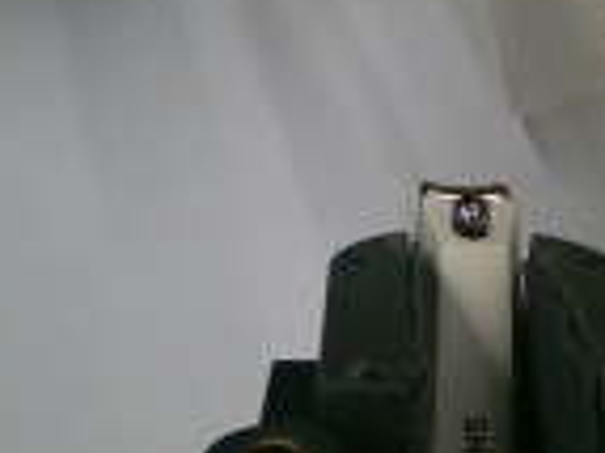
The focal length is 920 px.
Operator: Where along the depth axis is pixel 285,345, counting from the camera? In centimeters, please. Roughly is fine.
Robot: 25 cm.
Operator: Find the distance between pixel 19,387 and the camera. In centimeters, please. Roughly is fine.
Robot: Estimated at 26 cm.
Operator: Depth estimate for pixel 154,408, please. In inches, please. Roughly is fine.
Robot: I'd say 10 in.
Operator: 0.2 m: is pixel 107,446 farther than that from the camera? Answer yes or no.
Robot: Yes.
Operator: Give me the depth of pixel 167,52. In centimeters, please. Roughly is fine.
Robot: Roughly 30 cm.
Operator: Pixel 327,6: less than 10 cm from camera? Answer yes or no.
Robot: No.
